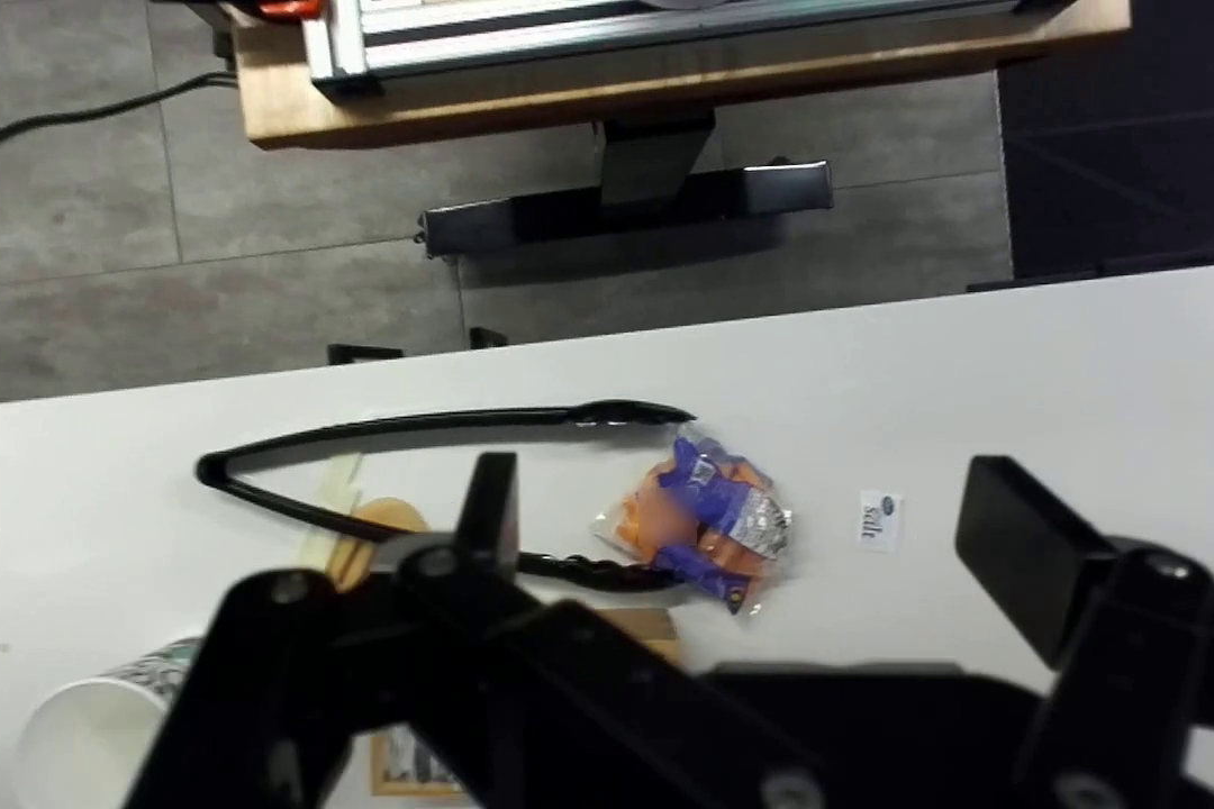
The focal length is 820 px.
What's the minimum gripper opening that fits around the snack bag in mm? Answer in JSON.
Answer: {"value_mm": 92}
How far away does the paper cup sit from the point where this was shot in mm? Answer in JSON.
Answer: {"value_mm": 443}
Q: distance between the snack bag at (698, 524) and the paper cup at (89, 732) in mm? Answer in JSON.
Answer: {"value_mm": 353}
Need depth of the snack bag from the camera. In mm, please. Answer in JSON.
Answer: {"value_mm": 490}
